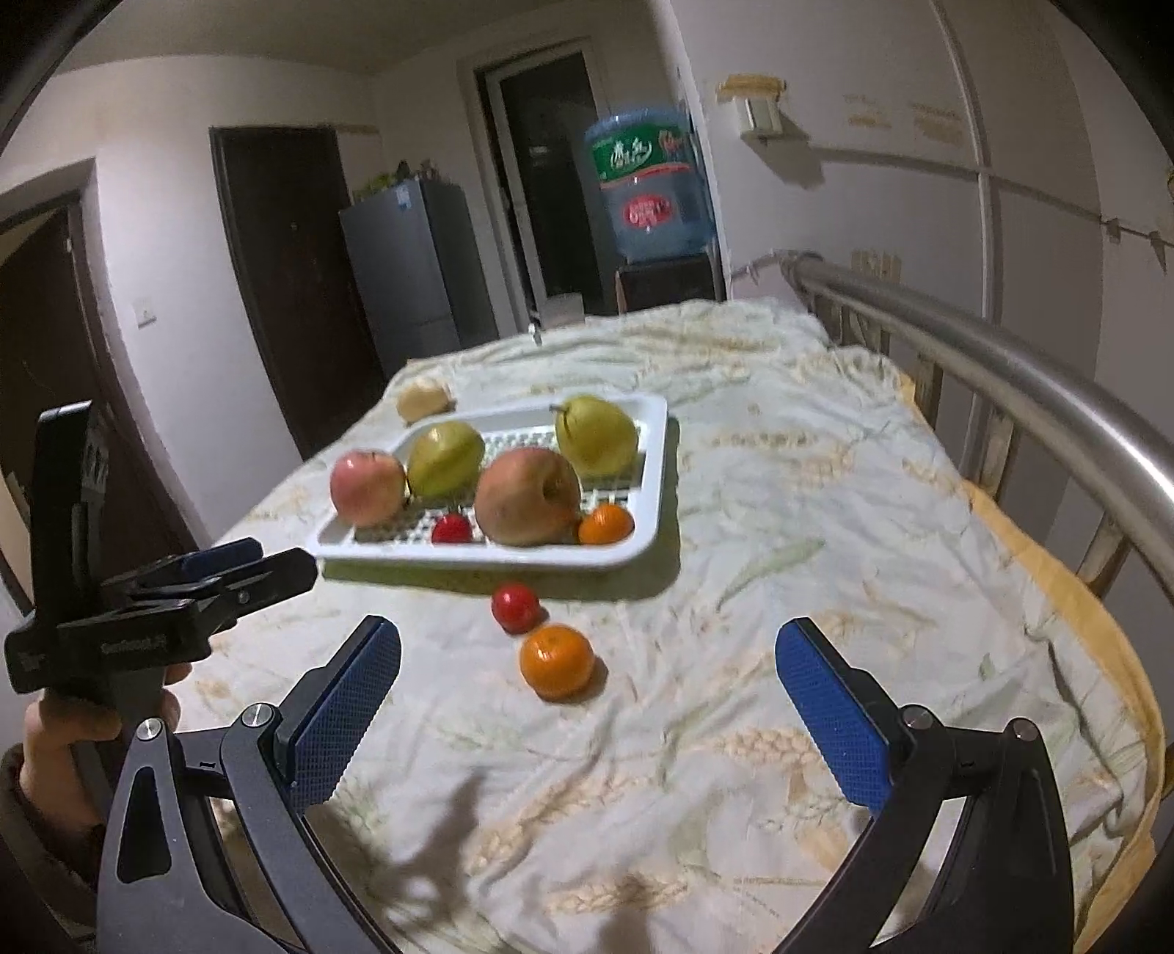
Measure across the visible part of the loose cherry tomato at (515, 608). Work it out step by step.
Physical size ≈ 3.0 cm
Edge pixels: (496, 622), (535, 595)
Size in pixels = √((535 - 496)² + (622 - 595)²) = 47 px
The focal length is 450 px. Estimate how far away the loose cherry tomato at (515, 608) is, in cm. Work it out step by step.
Depth = focal length × physical size / size in pixels = 450 × 3.0 / 47 = 28.7 cm
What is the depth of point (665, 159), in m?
0.79
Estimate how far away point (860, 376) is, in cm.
43.9
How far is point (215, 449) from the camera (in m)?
1.27
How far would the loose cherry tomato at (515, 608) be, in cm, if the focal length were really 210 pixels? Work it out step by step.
Depth = focal length × physical size / size in pixels = 210 × 3.0 / 47 = 13.4 cm
